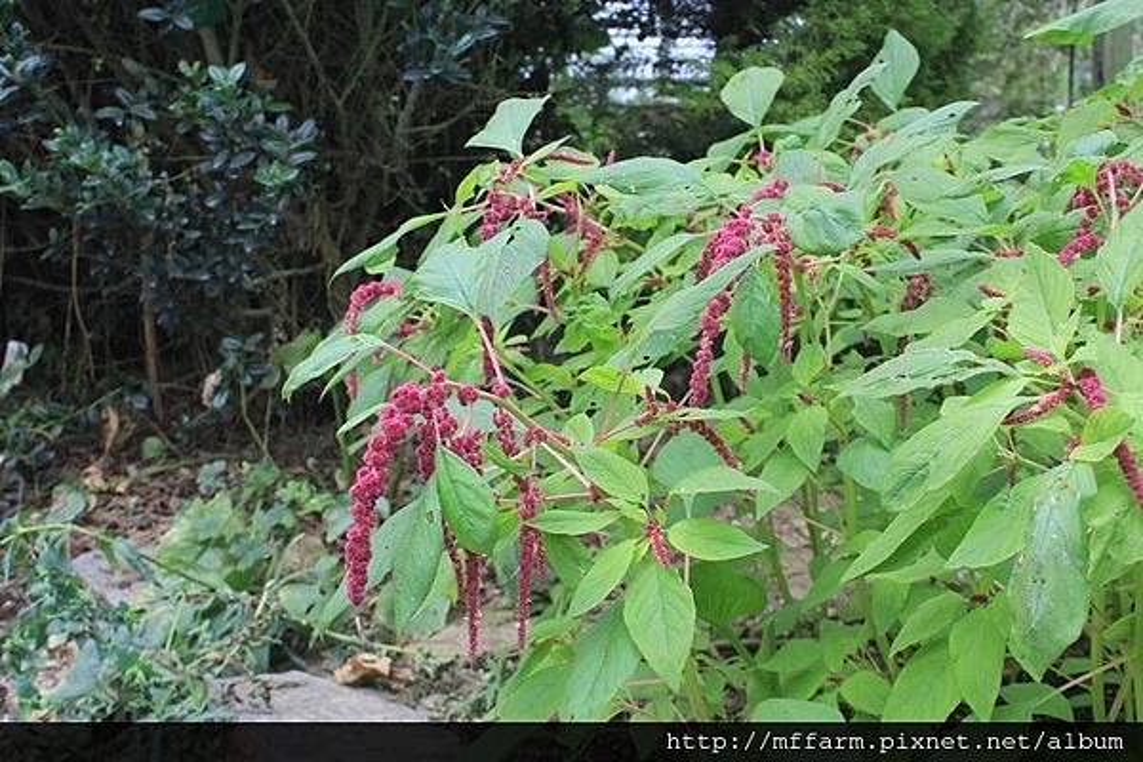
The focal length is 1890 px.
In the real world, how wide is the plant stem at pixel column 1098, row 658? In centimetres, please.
1.0 centimetres.
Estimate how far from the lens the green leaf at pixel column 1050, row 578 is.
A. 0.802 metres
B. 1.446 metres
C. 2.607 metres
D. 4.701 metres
B. 1.446 metres
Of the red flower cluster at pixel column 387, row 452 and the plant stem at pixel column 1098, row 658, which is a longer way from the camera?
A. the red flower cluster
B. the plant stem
B. the plant stem
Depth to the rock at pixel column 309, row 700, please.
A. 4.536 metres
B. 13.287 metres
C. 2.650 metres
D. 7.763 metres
C. 2.650 metres
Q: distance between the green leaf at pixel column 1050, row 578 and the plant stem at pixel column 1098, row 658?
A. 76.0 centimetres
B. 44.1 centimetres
B. 44.1 centimetres
